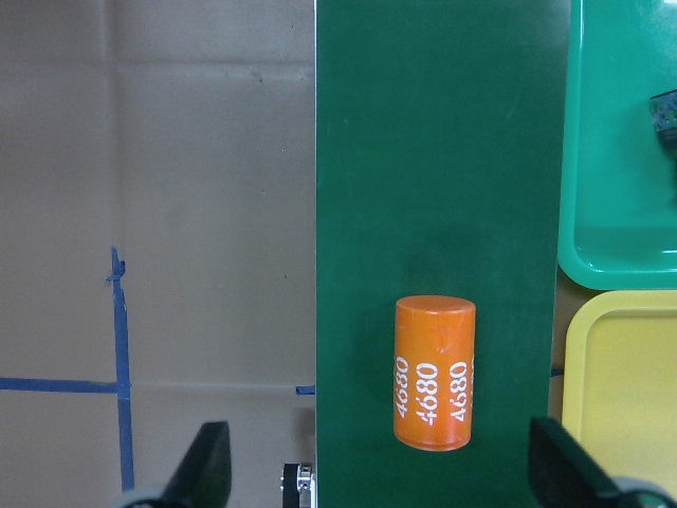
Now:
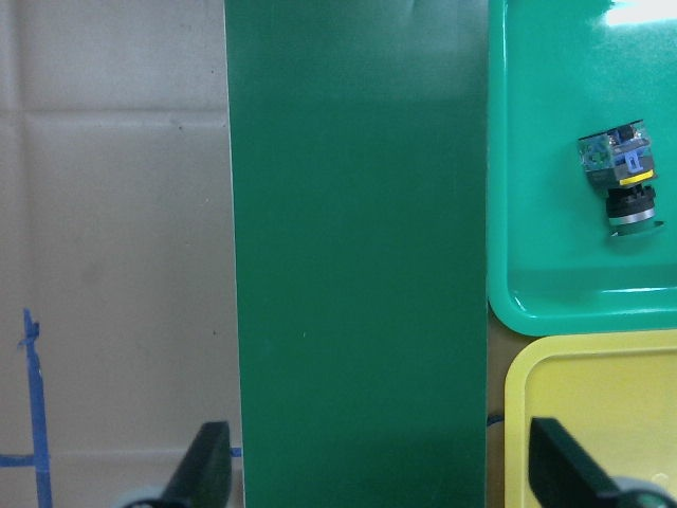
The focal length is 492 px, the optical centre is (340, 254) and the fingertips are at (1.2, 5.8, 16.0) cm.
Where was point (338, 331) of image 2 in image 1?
[411, 273]
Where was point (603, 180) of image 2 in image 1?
[674, 139]
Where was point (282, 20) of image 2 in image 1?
out of view
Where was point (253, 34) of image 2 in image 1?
out of view
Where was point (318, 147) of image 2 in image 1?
[401, 94]
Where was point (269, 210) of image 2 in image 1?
[350, 153]
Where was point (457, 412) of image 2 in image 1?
[523, 355]
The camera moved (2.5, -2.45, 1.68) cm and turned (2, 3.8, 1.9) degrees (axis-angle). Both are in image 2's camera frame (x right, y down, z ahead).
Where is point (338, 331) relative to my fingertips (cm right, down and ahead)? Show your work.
Same point in image 1: (411, 273)
Lens distortion: small
Without the rotation = (411, 273) rotated by (-2, -3.8, -1.9) degrees = (379, 288)
Parallax in y = 288 − 331 = -43 px
Pixels from centre = 288 − 254 = 34 px
Depth = (focal length × move down − pixels from centre × move ahead) / parallax = (492 × (-2.45) − 34 × 1.68) / (-43) = (-1205.4 − 57.12) / (-43) = -1262.52 / (-43) = 29.4 cm
Right of the camera = (x − centre x) × depth / focal length = (338 − 340) × 29.4 / 492 = -0.1 cm
Down from the camera = (y − centre y) × depth / focal length = (331 − 254) × 29.4 / 492 = 4.6 cm
Offset = (right, down, depth) − fingertips = (-0.1, 4.6, 29.4) − (1.2, 5.8, 16.0) = (-1.3, -1.2, 13.4) cm
Would closing now pinch that exact spot? no
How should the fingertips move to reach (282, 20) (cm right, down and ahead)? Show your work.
Same point in image 1: out of view, so can't triangulate
Depth by eye ≈ 27.0 cm
Right of the camera = (x − centre x) × depth / focal length = (282 − 340) × 27.0 / 492 = -3.2 cm
Down from the camera = (y − centre y) × depth / focal length = (20 − 254) × 27.0 / 492 = -12.8 cm
Offset = (right, down, depth) − fingertips = (-3.2, -12.8, 27.0) − (1.2, 5.8, 16.0) = (-4.4, -18.6, 11.0) cm
Would closing now pinch that exact spot? no
